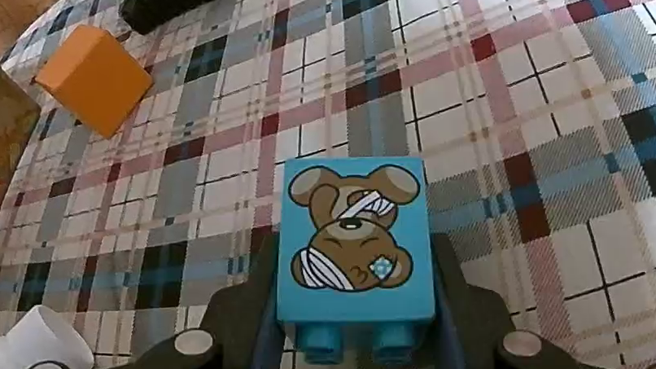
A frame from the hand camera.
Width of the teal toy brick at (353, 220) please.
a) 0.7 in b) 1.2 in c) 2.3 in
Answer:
b) 1.2 in
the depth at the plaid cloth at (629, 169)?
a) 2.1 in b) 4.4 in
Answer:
b) 4.4 in
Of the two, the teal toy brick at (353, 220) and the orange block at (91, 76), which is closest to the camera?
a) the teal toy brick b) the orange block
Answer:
a) the teal toy brick
